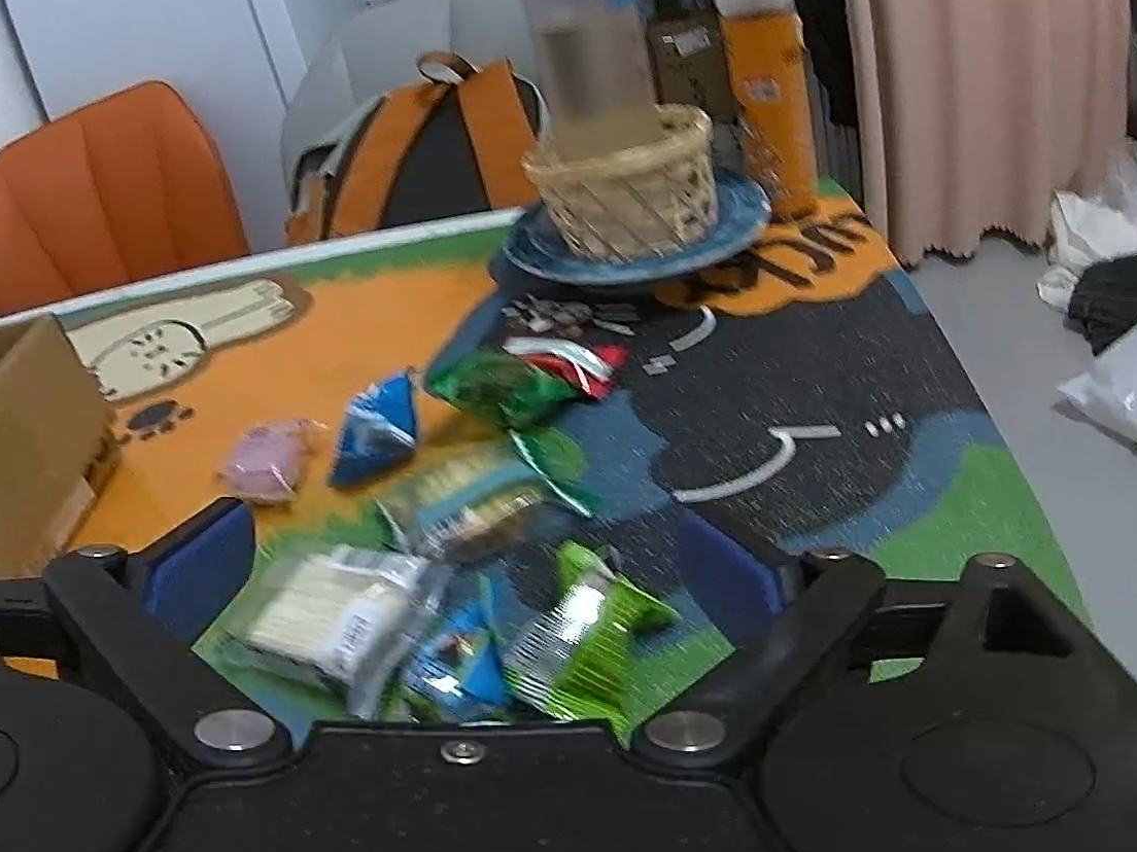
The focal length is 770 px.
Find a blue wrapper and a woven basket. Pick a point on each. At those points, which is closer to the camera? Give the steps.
Blue wrapper: at (380, 423), depth ≈ 34.4 cm
Woven basket: at (638, 200), depth ≈ 40.7 cm
Comparison: 34.4 < 40.7
Closer: blue wrapper
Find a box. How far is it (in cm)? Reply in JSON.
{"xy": [3, 404], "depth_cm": 33.5}
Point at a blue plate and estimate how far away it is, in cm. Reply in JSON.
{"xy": [535, 246], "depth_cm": 46.3}
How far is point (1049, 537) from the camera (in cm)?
20.9
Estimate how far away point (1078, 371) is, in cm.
115.4
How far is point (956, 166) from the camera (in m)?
1.466
